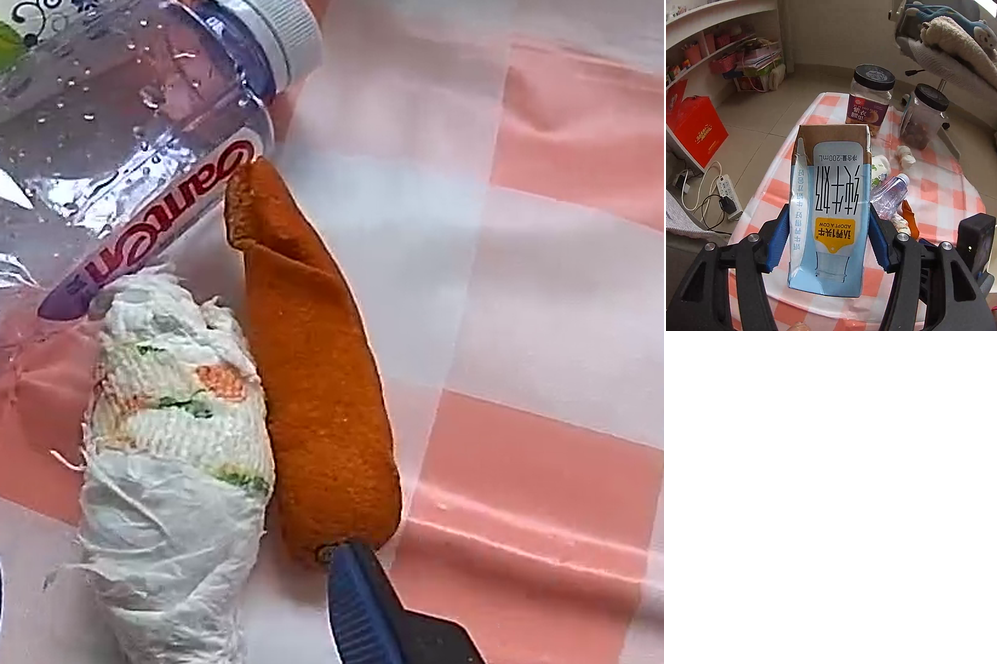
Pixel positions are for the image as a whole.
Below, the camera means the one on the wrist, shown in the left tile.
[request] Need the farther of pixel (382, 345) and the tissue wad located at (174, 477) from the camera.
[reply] Pixel (382, 345).
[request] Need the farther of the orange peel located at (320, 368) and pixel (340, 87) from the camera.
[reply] Pixel (340, 87).
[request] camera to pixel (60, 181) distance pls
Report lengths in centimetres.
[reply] 15.0 centimetres.
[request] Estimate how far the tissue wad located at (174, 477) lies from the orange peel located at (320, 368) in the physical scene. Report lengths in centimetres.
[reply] 3.9 centimetres.
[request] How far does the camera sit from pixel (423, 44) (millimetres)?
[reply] 208 millimetres.
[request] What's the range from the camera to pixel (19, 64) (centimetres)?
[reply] 15.9 centimetres.
